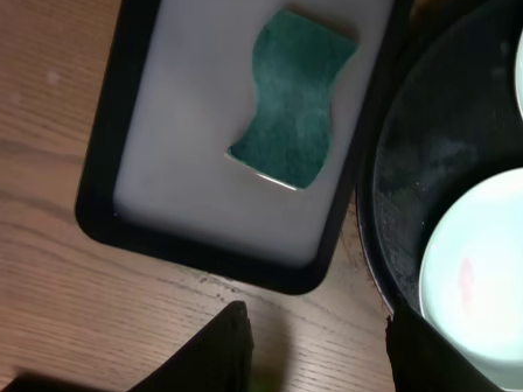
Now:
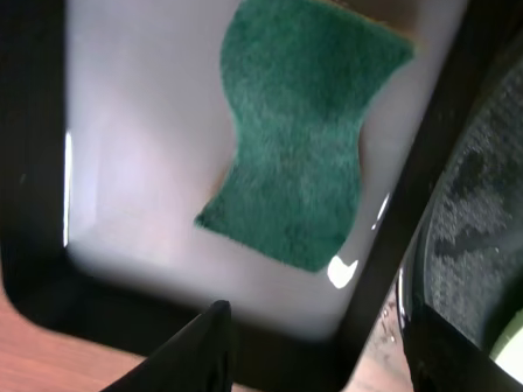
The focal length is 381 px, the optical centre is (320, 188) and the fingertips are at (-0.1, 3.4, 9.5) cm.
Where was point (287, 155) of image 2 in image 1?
[289, 104]
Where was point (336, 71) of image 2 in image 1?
[318, 58]
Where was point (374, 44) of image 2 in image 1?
[338, 44]
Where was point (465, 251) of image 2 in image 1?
[398, 187]
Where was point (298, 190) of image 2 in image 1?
[295, 127]
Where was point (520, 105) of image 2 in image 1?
[418, 89]
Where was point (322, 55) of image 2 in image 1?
[310, 49]
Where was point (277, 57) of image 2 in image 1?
[286, 49]
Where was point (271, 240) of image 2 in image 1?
[275, 164]
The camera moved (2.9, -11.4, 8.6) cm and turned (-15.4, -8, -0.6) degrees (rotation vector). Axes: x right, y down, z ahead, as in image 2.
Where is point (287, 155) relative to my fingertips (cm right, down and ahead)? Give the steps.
In image 1: (289, 104)
Lens distortion: small
With the camera's turn undone = (289, 104) rotated by (15.4, 8, 0.6) degrees = (344, -13)
Shift in y = -13 - 155 = -168 px
Pixels from centre = -13 - 188 = -201 px
Depth = (focal length × move down - pixels from centre × move ahead) / shift = (381 × (-11.4) - (-201) × 8.6) / (-168) = (-4343.4 - (-1728.6)) / (-168) = -2614.8 / (-168) = 15.6 cm
Right of the camera = (x - centre x) × depth / focal length = (287 - 320) × 15.6 / 381 = -1.4 cm
Down from the camera = (y - centre y) × depth / focal length = (155 - 188) × 15.6 / 381 = -1.4 cm
From the fingertips = (right, down, depth) - fingertips = (-1.4, -1.4, 15.6) - (-0.1, 3.4, 9.5) = (-1.3, -4.8, 6.1) cm
Would closing now pinch that exact spot? no
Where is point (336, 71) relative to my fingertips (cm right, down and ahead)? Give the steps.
In image 1: (318, 58)
Lens distortion: small
With the camera's turn undone = (318, 58) rotated by (15.4, 8, 0.6) degrees = (378, -73)
Shift in y = -73 - 71 = -144 px
Pixels from centre = -73 - 188 = -261 px
Depth = (focal length × move down - pixels from centre × move ahead) / shift = (381 × (-11.4) - (-261) × 8.6) / (-144) = (-4343.4 - (-2244.6)) / (-144) = -2098.8 / (-144) = 14.6 cm
Right of the camera = (x - centre x) × depth / focal length = (336 - 320) × 14.6 / 381 = 0.6 cm
Down from the camera = (y - centre y) × depth / focal length = (71 - 188) × 14.6 / 381 = -4.5 cm
From the fingertips = (right, down, depth) - fingertips = (0.6, -4.5, 14.6) - (-0.1, 3.4, 9.5) = (0.7, -7.9, 5.1) cm
Would closing now pinch that exact spot? no
